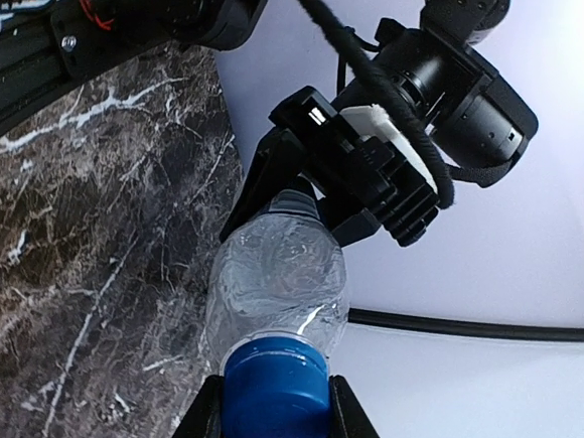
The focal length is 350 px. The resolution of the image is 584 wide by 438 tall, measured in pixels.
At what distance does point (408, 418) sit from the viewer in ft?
2.126

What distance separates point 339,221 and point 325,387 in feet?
0.431

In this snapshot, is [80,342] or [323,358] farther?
[80,342]

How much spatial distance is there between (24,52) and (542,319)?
106.3 centimetres

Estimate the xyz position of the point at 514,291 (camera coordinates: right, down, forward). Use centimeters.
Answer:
(50.7, 16.4, 66.5)

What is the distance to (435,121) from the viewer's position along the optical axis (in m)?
0.220

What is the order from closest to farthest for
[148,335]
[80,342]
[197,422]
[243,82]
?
[197,422]
[80,342]
[148,335]
[243,82]

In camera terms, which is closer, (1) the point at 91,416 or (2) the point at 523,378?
(1) the point at 91,416

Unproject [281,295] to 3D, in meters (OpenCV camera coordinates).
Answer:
(-0.004, 0.027, 0.118)

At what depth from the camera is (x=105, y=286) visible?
0.323 meters

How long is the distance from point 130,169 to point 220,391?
0.323 metres

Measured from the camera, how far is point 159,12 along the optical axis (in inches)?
9.57

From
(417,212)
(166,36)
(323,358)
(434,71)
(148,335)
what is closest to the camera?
(323,358)

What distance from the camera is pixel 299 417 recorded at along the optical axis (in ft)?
0.248

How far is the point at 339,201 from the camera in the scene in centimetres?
20.6

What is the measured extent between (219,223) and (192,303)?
0.134 meters

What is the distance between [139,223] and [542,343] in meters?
0.949

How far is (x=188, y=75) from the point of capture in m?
0.422

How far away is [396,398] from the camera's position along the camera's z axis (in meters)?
0.691

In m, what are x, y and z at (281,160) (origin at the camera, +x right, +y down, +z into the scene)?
(-0.005, -0.031, 0.180)

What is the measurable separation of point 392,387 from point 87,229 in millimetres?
712

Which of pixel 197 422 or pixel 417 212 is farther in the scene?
pixel 417 212

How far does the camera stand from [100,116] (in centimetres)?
29.5
